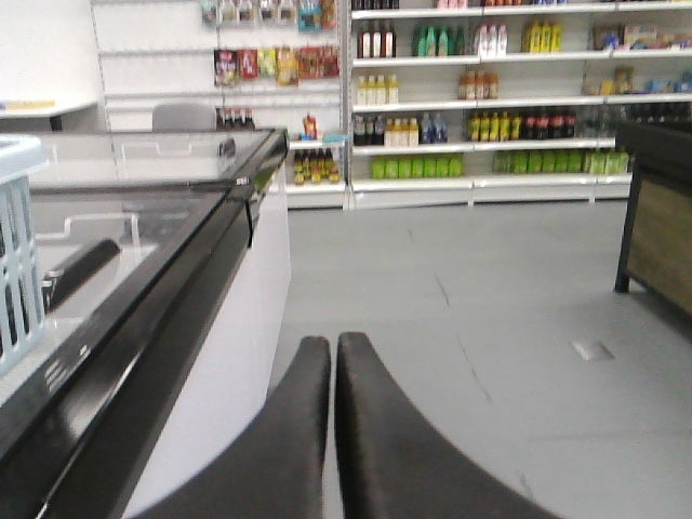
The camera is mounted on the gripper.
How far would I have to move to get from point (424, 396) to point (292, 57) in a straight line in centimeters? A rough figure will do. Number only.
295
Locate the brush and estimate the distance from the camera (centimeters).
Can't see any brush.
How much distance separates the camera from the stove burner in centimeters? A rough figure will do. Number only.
Not found.
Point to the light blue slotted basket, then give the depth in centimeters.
(20, 254), 38 centimeters
